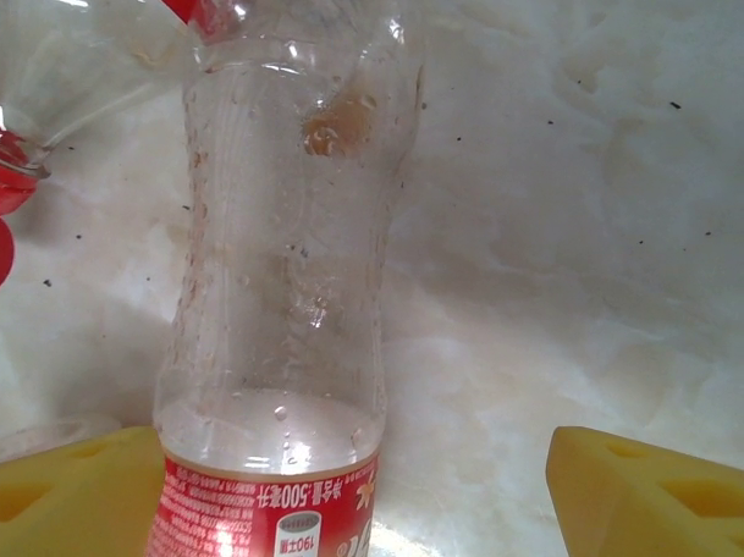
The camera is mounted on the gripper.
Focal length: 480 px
How far are the tips of the gripper jaws from the bottle near (x=277, y=483)? Round it. ~2 centimeters
